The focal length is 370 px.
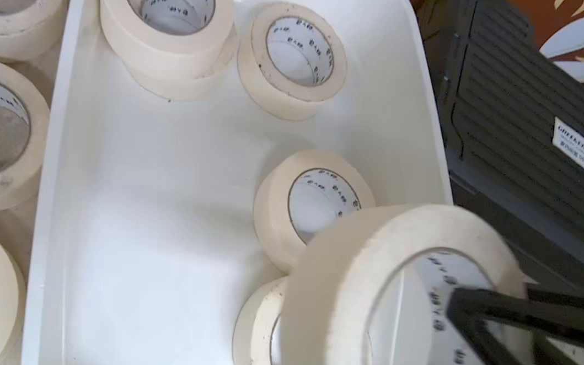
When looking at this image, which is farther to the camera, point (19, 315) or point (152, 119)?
point (152, 119)

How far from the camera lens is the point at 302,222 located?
39.1 centimetres

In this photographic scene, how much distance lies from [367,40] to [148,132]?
26.9 cm

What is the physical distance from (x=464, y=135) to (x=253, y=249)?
0.787 ft

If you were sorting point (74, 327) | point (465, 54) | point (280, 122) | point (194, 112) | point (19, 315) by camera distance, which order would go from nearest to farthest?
point (19, 315) < point (74, 327) < point (194, 112) < point (280, 122) < point (465, 54)

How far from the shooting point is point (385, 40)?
44.5 cm

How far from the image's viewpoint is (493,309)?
18.3 centimetres

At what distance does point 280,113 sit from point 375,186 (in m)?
0.125

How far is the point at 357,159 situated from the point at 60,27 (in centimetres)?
33.2

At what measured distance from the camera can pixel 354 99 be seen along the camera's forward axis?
0.469 metres

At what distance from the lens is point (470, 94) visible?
0.456m

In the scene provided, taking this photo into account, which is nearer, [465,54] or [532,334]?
[532,334]

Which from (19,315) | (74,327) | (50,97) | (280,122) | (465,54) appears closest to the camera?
(19,315)

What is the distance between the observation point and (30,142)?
252 millimetres

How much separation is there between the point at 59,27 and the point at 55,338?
265 millimetres

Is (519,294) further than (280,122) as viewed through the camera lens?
No

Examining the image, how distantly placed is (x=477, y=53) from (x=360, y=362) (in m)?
0.432

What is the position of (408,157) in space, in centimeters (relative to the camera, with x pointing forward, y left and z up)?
(40.1, -10.7, 2.1)

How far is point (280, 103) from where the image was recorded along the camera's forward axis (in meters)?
0.399

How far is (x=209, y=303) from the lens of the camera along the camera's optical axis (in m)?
0.316

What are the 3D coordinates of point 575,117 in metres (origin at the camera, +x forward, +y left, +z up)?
(0.534, -0.321, 0.068)

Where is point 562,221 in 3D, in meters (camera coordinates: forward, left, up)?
(0.458, -0.270, -0.041)

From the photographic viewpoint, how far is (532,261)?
0.477 meters
